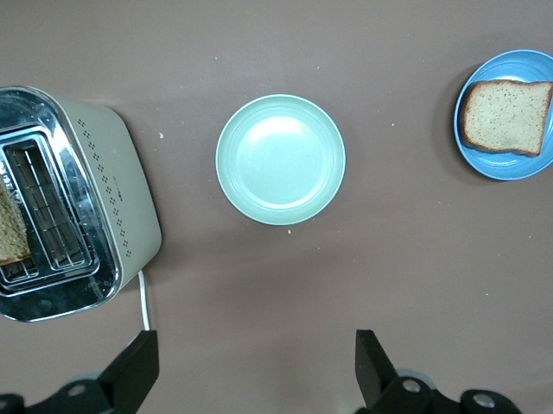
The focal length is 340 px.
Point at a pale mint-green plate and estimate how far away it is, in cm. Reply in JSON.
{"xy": [281, 159], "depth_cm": 53.0}
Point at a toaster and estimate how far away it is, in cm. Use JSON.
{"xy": [130, 198], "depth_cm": 43.7}
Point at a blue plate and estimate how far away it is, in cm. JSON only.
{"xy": [509, 168], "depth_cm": 54.2}
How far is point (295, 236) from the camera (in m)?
0.560
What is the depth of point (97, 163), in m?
0.376
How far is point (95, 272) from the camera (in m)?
0.368
